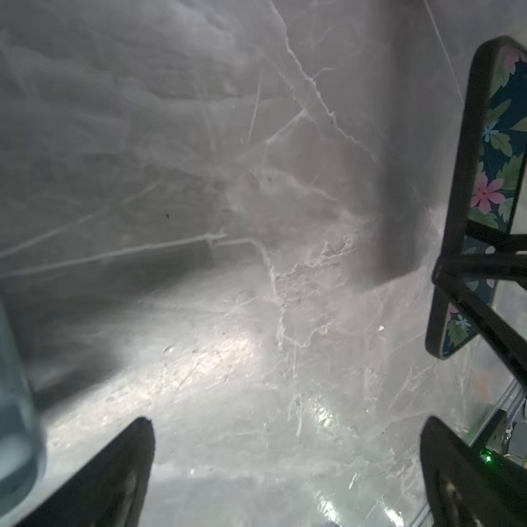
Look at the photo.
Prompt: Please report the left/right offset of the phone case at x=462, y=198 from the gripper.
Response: right: 0.10 meters

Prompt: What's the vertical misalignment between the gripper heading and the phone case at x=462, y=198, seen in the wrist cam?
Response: up: 0.05 meters

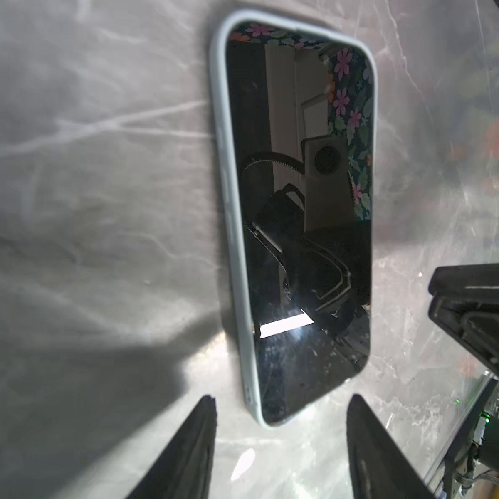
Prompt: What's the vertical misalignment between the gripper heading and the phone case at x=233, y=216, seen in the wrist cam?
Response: up: 0.05 meters

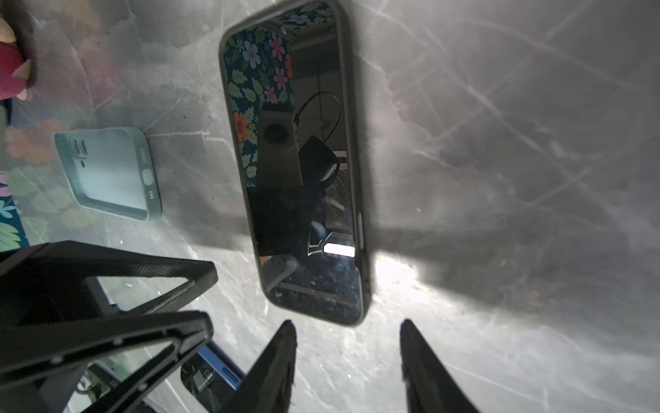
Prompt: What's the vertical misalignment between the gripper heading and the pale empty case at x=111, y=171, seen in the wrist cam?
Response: up: 0.01 meters

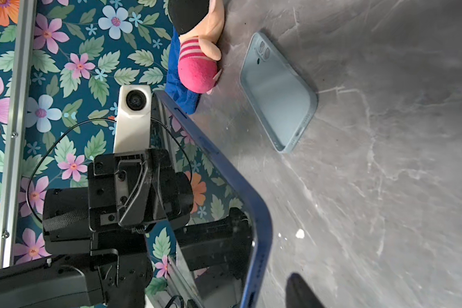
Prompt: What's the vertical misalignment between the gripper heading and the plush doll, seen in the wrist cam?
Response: up: 0.01 meters

